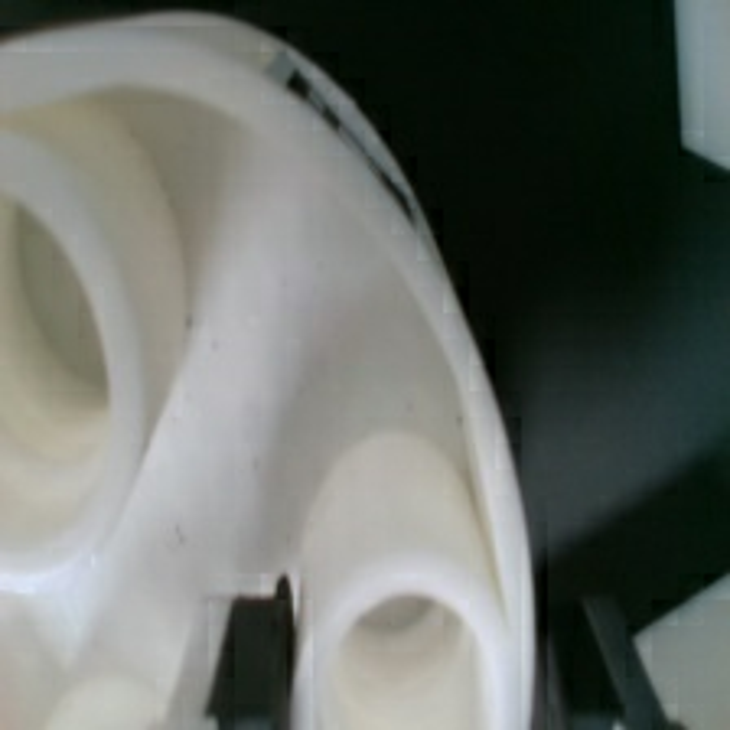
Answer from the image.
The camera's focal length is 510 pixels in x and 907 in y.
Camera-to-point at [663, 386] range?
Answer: about 4 inches
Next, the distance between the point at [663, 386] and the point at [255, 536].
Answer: about 3 inches
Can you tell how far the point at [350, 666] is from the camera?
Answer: about 3 inches
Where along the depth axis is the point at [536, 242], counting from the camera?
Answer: about 3 inches
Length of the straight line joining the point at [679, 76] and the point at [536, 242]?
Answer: about 1 inch
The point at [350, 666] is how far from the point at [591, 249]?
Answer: about 2 inches
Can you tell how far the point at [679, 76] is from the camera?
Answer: about 3 inches
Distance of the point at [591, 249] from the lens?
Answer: about 4 inches
